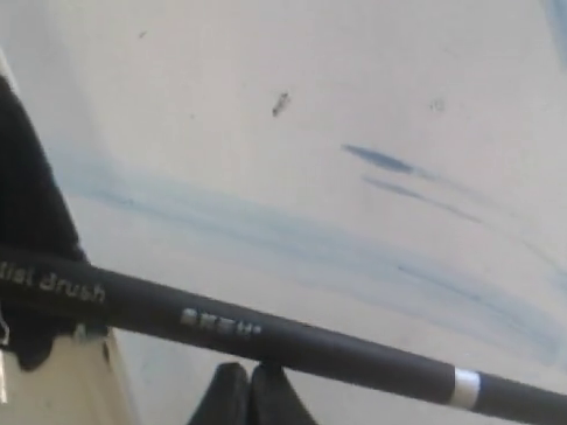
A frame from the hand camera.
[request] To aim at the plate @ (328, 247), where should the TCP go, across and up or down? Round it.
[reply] No plate visible
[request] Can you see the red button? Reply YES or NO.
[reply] NO
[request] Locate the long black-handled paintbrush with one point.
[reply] (217, 321)
